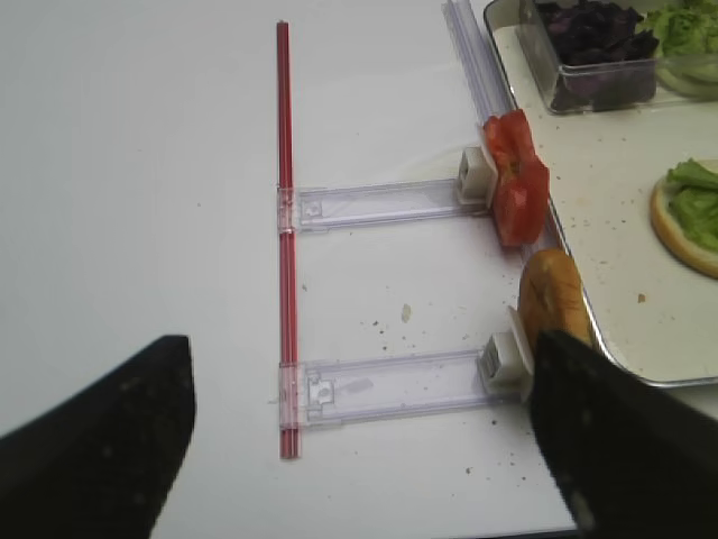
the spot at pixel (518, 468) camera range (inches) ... 12.0
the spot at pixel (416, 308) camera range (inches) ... 14.2
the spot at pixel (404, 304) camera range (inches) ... 14.3
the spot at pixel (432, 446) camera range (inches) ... 12.3
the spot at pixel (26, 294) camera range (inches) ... 14.8
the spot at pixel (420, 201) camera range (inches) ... 16.1
